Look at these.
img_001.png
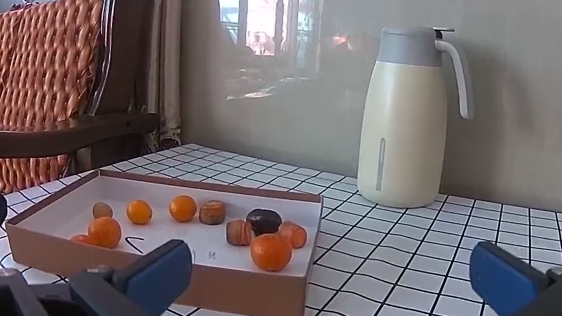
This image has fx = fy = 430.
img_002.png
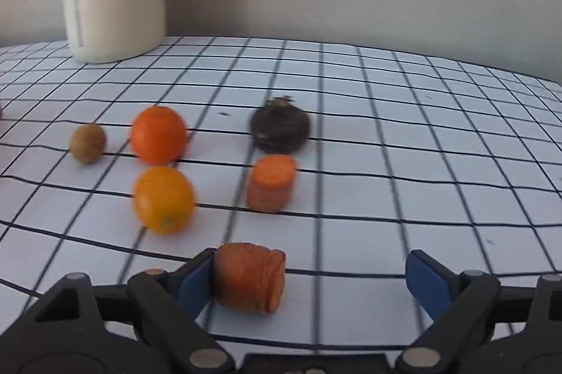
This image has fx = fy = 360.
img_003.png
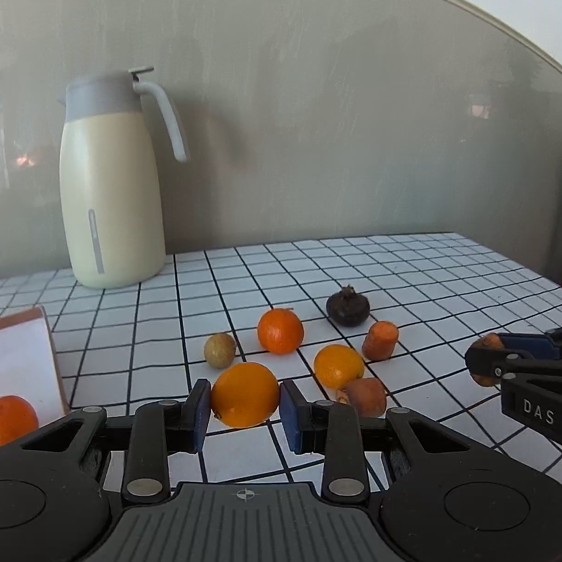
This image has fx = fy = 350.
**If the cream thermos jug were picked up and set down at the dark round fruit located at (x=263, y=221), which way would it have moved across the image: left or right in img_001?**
left

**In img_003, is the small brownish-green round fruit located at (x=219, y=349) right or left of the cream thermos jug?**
right

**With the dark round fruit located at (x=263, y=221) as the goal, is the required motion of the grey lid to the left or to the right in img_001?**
left

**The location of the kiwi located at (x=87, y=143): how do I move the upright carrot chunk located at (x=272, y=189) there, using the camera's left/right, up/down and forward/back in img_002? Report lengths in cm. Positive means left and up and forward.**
(13.1, 2.8, 1.8)

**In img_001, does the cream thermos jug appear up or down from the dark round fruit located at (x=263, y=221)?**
up

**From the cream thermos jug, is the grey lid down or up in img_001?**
up

